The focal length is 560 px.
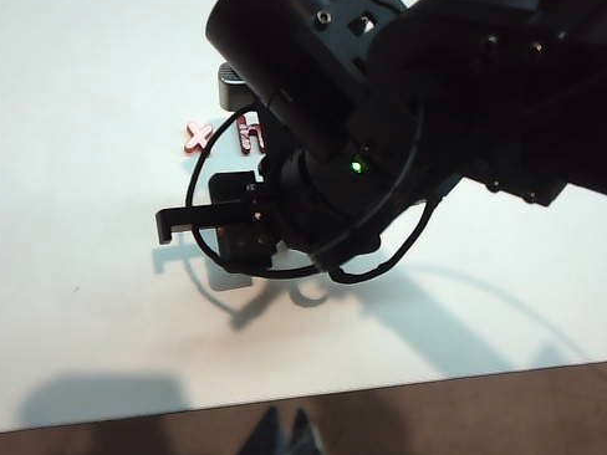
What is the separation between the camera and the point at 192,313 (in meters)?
0.396

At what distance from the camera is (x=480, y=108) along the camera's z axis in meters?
0.154

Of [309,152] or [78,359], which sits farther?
[78,359]

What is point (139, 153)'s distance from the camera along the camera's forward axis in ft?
1.401

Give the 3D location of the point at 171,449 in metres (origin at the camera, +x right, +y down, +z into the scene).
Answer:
(-0.246, 0.414, 1.098)

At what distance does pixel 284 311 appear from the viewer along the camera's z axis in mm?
409

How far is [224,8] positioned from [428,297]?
0.947 ft

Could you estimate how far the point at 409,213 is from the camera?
45.3 centimetres

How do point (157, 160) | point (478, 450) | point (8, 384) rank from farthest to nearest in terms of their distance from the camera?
point (478, 450), point (157, 160), point (8, 384)

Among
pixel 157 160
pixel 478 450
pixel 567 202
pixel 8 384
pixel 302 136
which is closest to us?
pixel 302 136

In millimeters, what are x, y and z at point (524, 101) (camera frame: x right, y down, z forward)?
(59, -34, 146)

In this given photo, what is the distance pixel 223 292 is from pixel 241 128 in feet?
0.428

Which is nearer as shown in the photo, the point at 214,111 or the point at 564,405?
the point at 214,111

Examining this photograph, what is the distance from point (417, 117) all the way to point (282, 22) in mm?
69

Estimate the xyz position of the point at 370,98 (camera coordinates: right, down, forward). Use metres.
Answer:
(0.023, -0.045, 0.194)

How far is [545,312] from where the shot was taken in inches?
17.64

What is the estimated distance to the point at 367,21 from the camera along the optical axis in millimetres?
214

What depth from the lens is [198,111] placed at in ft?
1.471

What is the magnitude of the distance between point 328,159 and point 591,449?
1299mm

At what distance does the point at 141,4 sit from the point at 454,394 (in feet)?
3.391

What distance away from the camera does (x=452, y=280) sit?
44.2 centimetres

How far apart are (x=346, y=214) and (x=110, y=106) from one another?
261 mm

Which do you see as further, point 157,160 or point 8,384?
point 157,160
